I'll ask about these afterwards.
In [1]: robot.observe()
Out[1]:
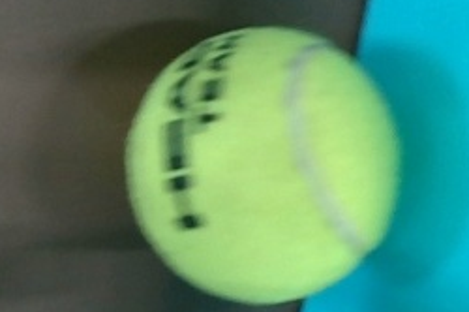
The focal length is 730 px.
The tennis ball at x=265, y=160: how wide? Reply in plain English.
Somewhere near 0.064 m.
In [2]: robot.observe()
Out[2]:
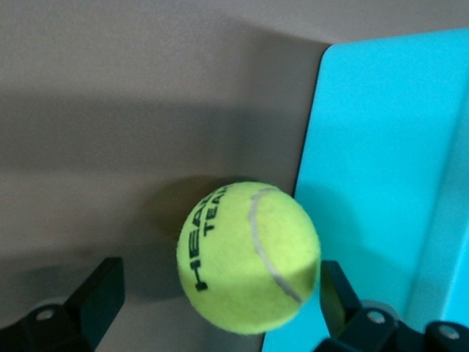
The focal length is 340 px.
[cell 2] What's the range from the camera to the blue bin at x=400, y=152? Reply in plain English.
Estimated at 0.155 m.
